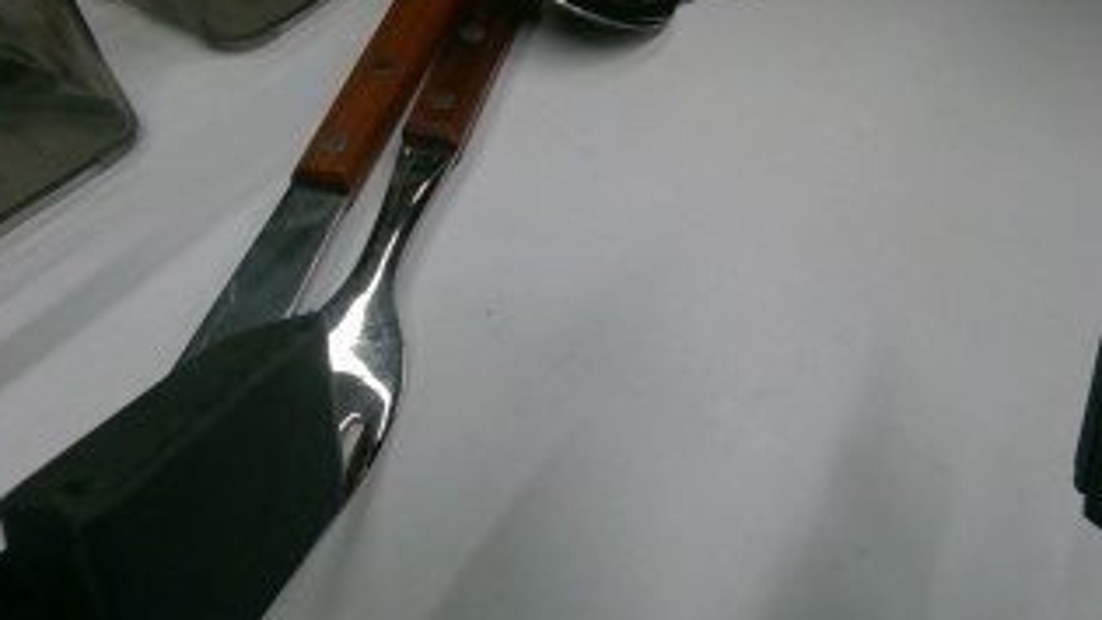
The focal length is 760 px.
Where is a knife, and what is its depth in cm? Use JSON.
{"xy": [260, 295], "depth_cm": 14.4}
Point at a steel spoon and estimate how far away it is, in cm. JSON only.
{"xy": [599, 1], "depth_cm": 20.1}
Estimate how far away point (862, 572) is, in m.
0.13
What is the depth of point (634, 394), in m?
0.14
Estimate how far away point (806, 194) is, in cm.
18.0
